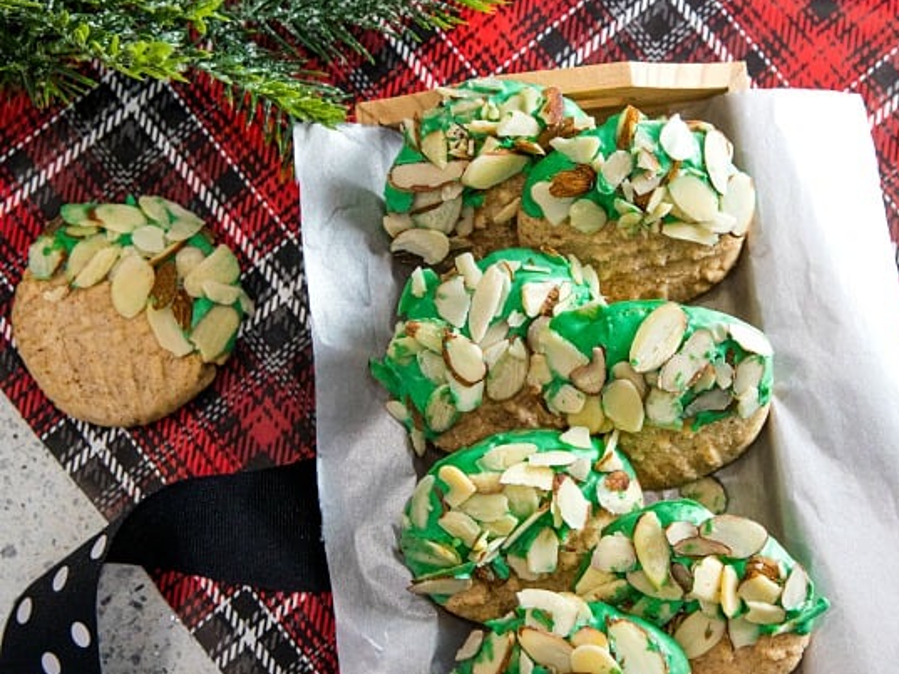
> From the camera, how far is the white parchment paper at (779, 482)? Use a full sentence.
The camera is separated from the white parchment paper at (779, 482) by 62.8 centimeters.
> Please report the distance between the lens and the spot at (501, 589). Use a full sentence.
The spot at (501, 589) appears at a camera distance of 61.7 centimeters.
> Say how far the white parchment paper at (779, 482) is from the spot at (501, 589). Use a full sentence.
distance from the white parchment paper at (779, 482) to the spot at (501, 589) is roughly 8.1 centimeters
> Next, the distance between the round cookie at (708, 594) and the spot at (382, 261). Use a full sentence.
The vector from the round cookie at (708, 594) to the spot at (382, 261) has a length of 13.0 centimeters.
